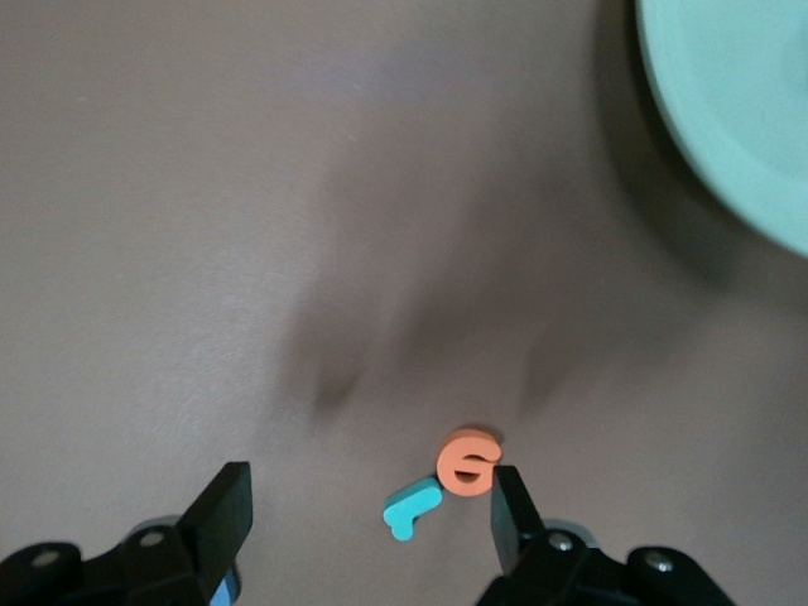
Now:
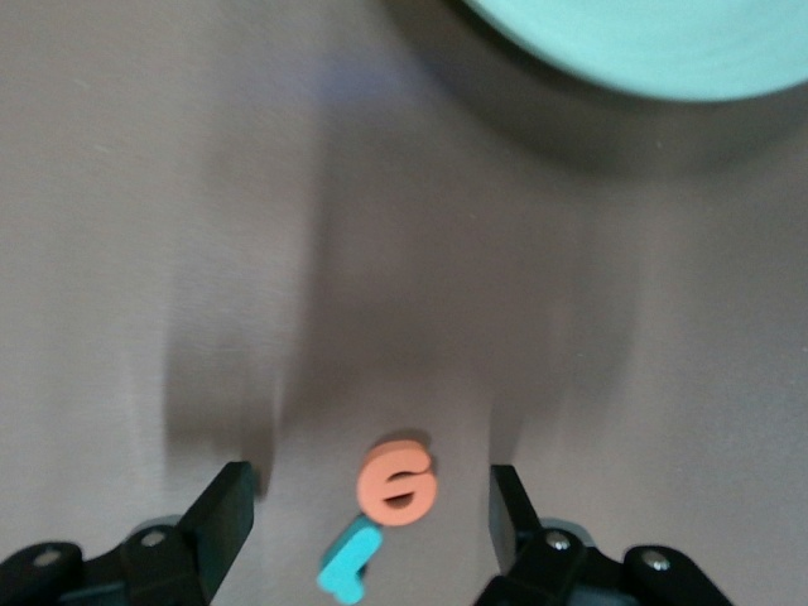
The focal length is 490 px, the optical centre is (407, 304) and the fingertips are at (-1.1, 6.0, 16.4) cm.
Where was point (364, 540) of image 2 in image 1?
[426, 497]
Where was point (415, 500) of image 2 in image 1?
[479, 480]
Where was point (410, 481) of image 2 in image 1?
[480, 465]
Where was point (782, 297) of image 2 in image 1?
out of view
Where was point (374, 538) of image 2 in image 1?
[435, 497]
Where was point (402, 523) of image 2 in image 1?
[461, 494]
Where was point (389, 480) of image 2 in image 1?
[464, 458]
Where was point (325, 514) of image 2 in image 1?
[402, 467]
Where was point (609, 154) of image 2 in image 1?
[728, 271]
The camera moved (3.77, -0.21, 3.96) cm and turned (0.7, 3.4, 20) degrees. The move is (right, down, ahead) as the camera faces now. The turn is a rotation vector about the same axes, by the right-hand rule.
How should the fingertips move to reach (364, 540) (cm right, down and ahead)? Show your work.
Match in image 1: (426, 497)
Lens distortion: small
Corrected for the turn = (426, 497) rotated by (-0.7, -3.4, -20) degrees = (463, 490)
Parallax in x = 463 - 364 = 99 px
Pixels from centre = 463 - 407 = 56 px
Depth = (focal length × move right - pixels from centre × move ahead) / parallax = (490 × 3.77 - 56 × 3.96) / 99 = (1847.3 - 221.76) / 99 = 1625.54 / 99 = 16.4 cm
Right of the camera = (x - centre x) × depth / focal length = (364 - 407) × 16.4 / 490 = -1.4 cm
Down from the camera = (y - centre y) × depth / focal length = (540 - 304) × 16.4 / 490 = 7.9 cm
From the fingertips = (right, down, depth) - fingertips = (-1.4, 7.9, 16.4) - (-1.1, 6.0, 16.4) = (-0.3, 1.9, 0.0) cm
If I closed now, would that point be between the fingertips? no
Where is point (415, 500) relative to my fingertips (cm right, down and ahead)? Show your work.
Match in image 1: (479, 480)
Lens distortion: small
Corrected for the turn = (479, 480) rotated by (-0.7, -3.4, -20) degrees = (507, 455)
Parallax in x = 507 - 415 = 92 px
Pixels from centre = 507 - 407 = 100 px
Depth = (focal length × move right - pixels from centre × move ahead) / parallax = (490 × 3.77 - 100 × 3.96) / 92 = (1847.3 - 396) / 92 = 1451.3 / 92 = 15.8 cm
Right of the camera = (x - centre x) × depth / focal length = (415 - 407) × 15.8 / 490 = 0.3 cm
Down from the camera = (y - centre y) × depth / focal length = (500 - 304) × 15.8 / 490 = 6.3 cm
From the fingertips = (right, down, depth) - fingertips = (0.3, 6.3, 15.8) - (-1.1, 6.0, 16.4) = (1.4, 0.3, -0.6) cm
If I closed now, would that point be between the fingertips? yes
